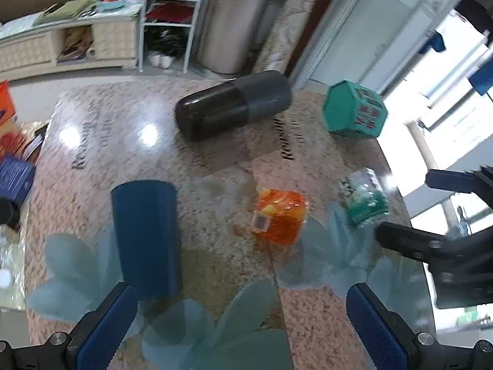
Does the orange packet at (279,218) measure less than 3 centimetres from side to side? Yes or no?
no
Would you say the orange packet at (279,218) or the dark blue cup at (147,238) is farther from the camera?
the orange packet
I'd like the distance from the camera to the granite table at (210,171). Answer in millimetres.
about 340 millimetres
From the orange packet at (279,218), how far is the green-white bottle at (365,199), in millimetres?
about 151 millimetres
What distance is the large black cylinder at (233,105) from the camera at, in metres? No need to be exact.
about 0.32 metres
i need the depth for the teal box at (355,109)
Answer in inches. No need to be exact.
about 15 inches
